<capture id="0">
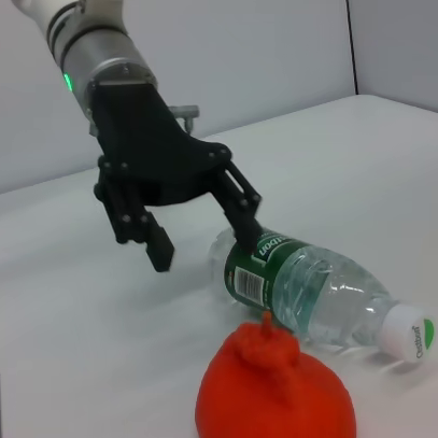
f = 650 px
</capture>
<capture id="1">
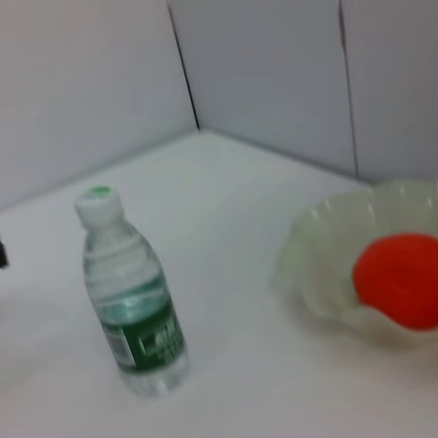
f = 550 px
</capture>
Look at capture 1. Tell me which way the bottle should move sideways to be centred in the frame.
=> right
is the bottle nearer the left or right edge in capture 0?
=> right
